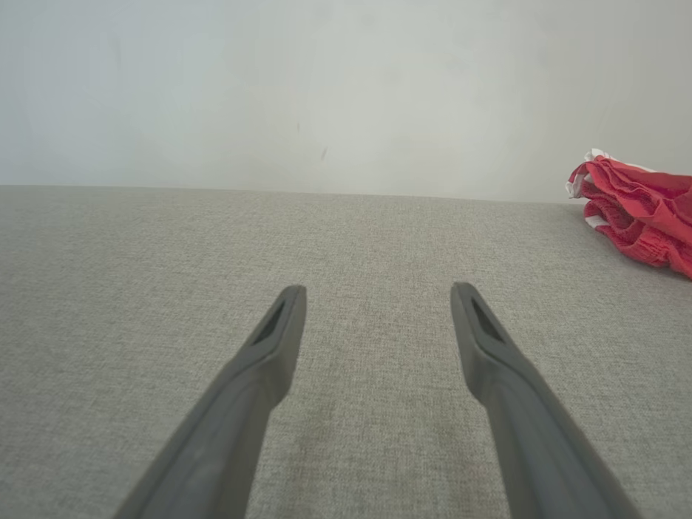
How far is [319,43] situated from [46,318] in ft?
1.354

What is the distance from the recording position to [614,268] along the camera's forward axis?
0.755 ft

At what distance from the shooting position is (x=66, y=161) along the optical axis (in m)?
0.607

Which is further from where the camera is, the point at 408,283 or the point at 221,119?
the point at 221,119

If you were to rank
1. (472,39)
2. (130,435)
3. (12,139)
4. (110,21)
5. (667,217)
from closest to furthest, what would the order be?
1. (130,435)
2. (667,217)
3. (472,39)
4. (110,21)
5. (12,139)

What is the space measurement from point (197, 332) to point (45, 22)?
566 millimetres

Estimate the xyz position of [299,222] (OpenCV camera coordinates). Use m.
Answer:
(-0.037, -0.031, 0.308)

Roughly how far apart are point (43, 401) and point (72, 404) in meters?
0.014

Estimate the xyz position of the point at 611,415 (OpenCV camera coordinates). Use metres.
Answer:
(0.115, 0.068, 0.137)

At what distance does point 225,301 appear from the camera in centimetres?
21.4

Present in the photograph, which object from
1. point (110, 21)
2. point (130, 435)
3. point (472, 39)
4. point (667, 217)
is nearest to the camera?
point (130, 435)

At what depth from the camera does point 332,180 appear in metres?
0.545

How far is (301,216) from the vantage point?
0.321m

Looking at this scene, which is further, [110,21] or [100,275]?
[110,21]

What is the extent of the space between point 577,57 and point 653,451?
18.12 inches

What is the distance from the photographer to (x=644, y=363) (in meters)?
0.159

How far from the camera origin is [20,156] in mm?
617

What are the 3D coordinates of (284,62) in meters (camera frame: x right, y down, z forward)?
(-0.076, -0.249, 0.482)

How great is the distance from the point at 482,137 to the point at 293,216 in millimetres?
305

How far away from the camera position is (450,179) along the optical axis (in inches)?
20.07

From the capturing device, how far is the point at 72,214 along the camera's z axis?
0.328 meters

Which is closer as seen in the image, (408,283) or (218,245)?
(408,283)

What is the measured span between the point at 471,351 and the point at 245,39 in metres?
0.515
